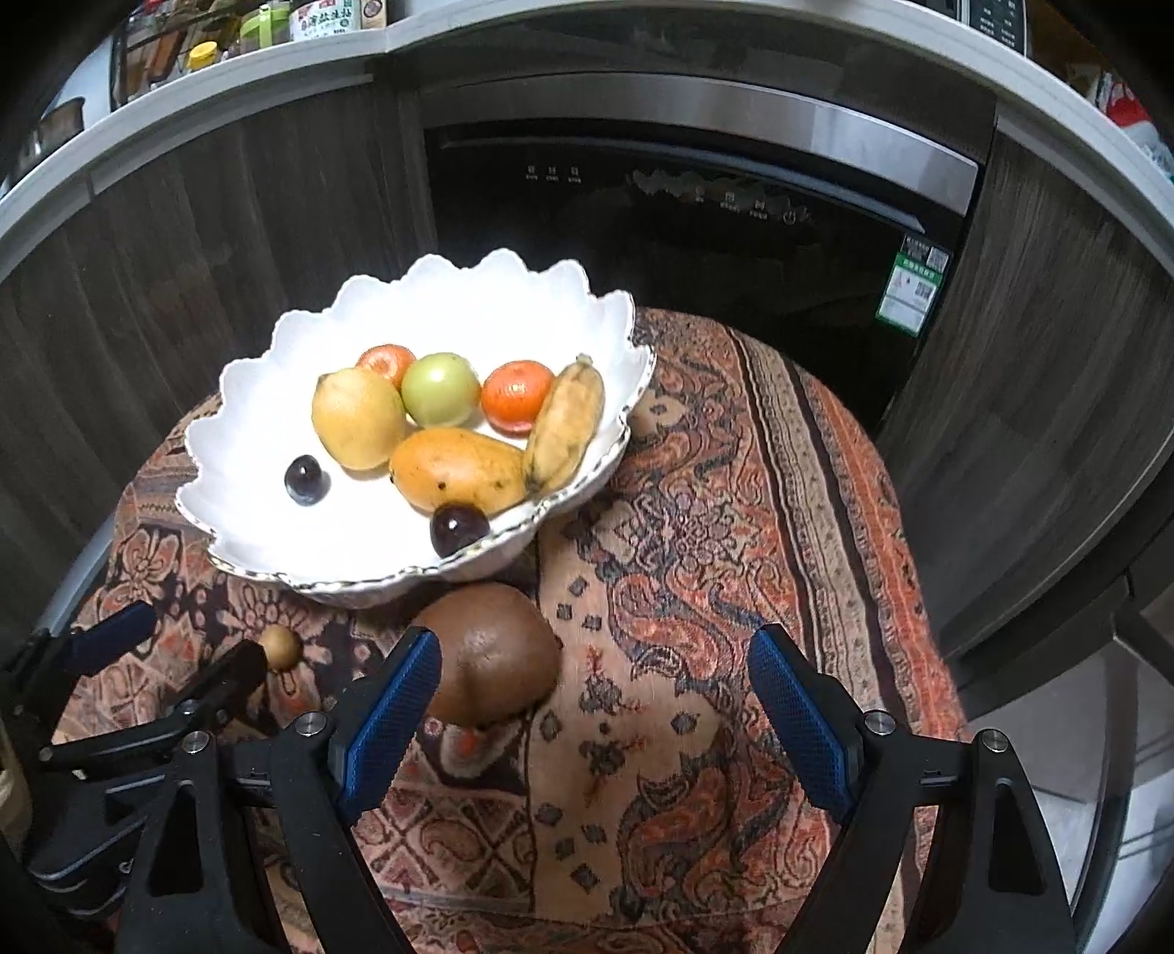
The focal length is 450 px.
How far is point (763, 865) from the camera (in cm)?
12.9
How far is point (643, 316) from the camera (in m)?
0.369
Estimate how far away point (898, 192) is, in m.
0.232
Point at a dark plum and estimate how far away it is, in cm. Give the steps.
Position in the image: (458, 525)
Edge pixels: (431, 538), (481, 510)
Size in the image = sqrt((481 - 431)**2 + (538 - 510)**2) = 57 px
Physical size ~ 2.6 cm
Distance from the camera = focal length * physical size / size in the image = 450 * 2.6 / 57 = 20.5 cm
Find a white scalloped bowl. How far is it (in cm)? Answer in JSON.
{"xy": [360, 548], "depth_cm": 21.9}
